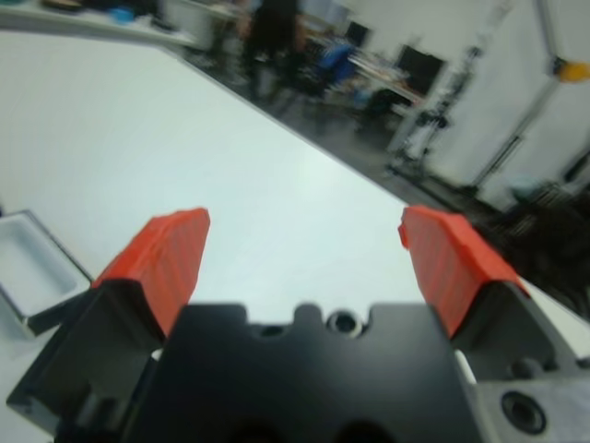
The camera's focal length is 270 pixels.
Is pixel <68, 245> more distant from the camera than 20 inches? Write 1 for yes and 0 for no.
0
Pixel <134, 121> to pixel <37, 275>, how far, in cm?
approximately 29.9 centimeters
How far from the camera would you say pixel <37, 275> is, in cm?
approximately 20.2 centimeters
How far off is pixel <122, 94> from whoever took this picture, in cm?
approximately 45.8 centimeters
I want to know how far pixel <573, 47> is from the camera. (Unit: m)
approximately 2.073 meters
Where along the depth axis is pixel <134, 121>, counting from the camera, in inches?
approximately 16.3 inches
